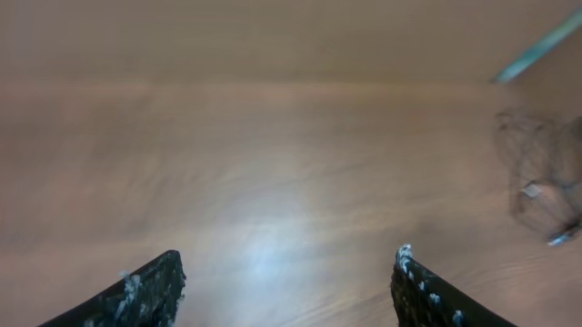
Looking at this photo, what's the depth of point <329, 117>? Answer in centimeters. Number only. 75.4
Which one is more distant from the lens: point <537, 124> or point <48, 313>? point <537, 124>
What depth does the camera see point <124, 232> at? Answer in centimeters. Number only. 53.3
Camera-to-point <186, 195> range? Answer in centimeters. Number only. 58.8
distance camera point <506, 29>
Answer in centimeters. Number only. 77.8
